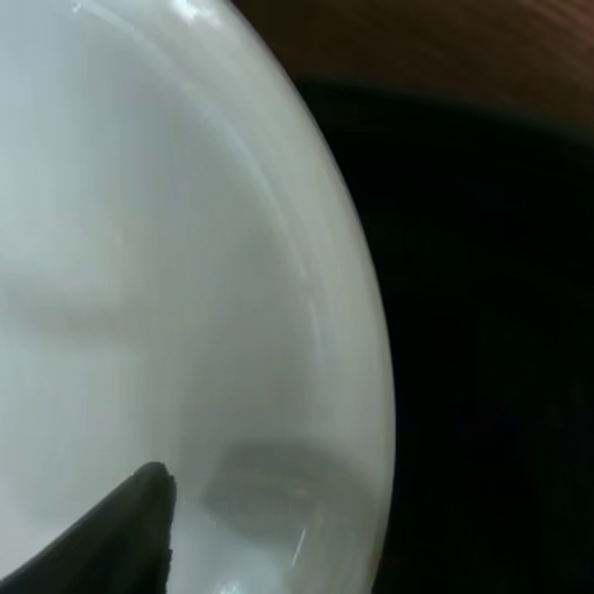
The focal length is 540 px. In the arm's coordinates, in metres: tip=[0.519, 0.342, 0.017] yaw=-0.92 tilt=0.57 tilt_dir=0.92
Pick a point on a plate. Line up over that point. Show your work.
Plate: at (73, 302)
Where the gripper would land: (286, 491)
Offset right in the image ≈ -0.043 m
Offset up in the image ≈ 0.034 m
Image right, in the arm's axes = (cos(yaw), sin(yaw)) = (cos(-0.92), sin(-0.92)) = (0.606, -0.796)
Image up, in the arm's axes = (-sin(yaw), cos(yaw)) = (0.796, 0.606)
Move = offset right × image right + offset up × image up = -0.043 × (0.606, -0.796) + 0.034 × (0.796, 0.606) = (0.001, 0.055) m
New position = tip + move = (0.519, 0.342) + (0.001, 0.055) = (0.520, 0.397) m
Distance to move = √(0.001² + 0.055²) = 0.055 m
Lined up to begin with (within 0.02 m)? 0.055 ≥ 0.02, so no
